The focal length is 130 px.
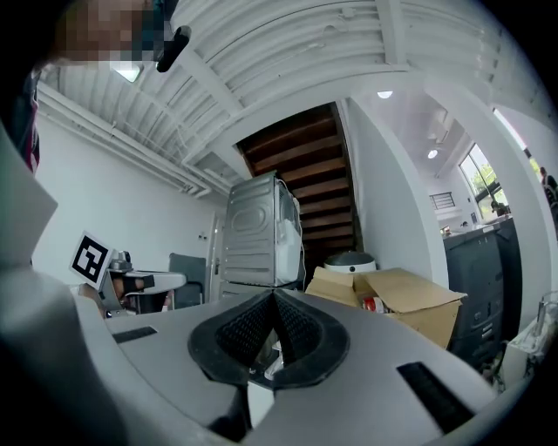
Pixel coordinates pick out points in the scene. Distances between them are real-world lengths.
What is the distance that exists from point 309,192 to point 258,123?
1.047m

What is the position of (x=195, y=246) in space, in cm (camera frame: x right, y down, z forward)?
(-144.6, 40.6, 206.4)

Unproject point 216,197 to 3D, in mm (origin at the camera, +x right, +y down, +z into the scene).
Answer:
(-1341, -554, 2673)

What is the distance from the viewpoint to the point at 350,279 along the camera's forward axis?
2.467 feet

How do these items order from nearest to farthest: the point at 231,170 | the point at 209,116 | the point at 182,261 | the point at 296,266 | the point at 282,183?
the point at 296,266
the point at 282,183
the point at 209,116
the point at 182,261
the point at 231,170

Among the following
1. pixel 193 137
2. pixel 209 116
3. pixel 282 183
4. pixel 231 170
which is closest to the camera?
pixel 282 183

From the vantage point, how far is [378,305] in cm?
48.7

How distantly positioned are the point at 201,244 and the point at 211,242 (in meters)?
0.218

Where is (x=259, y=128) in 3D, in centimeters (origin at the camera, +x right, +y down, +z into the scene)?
(-20.4, -100.4, 121.8)

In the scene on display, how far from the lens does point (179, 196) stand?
6.261 feet

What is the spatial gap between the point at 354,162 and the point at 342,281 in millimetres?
1518

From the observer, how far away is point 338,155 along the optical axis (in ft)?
4.683

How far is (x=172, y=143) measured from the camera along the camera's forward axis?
1406mm

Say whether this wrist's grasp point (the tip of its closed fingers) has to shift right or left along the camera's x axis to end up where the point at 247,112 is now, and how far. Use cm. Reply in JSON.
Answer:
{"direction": "left", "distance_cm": 29.7}

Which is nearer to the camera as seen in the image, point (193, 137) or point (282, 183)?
point (282, 183)

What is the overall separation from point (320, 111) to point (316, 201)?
1185mm

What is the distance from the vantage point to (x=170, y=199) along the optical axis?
69.27 inches

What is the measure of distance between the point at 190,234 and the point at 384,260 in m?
2.694

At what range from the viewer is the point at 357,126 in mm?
1029

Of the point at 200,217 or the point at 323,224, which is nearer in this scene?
the point at 323,224

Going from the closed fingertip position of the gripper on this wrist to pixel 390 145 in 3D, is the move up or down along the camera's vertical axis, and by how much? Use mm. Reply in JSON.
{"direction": "up", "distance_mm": 523}

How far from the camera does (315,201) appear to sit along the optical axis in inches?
74.57

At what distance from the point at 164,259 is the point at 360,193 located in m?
2.983

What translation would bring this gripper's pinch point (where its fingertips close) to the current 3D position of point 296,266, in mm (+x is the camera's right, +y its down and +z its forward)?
(132, 260, 815)

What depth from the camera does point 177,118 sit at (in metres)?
1.119

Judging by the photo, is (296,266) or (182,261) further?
(182,261)

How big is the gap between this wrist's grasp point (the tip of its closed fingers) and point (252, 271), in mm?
778
